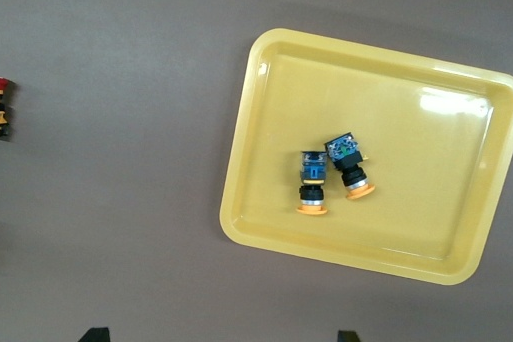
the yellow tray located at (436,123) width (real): 33.2 cm
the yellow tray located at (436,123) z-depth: 48.5 cm
